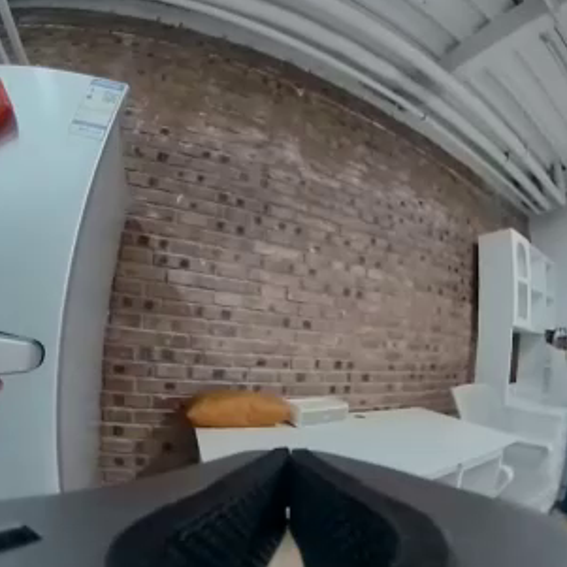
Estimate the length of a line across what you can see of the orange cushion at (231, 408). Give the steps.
Physical size ≈ 35.9 cm
Edges: (187, 408), (291, 408)
Size in the image = 291 − 187 = 104 px
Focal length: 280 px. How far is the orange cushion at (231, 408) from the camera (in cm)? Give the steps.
Depth = focal length × physical size ÷ size in the image = 280 × 35.9 ÷ 104 = 96.7 cm
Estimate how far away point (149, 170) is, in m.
0.952
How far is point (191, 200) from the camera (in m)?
1.024
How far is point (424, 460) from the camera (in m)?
0.771
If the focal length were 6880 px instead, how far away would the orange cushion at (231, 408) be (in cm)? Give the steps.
Depth = focal length × physical size ÷ size in the image = 6880 × 35.9 ÷ 104 = 2374.9 cm
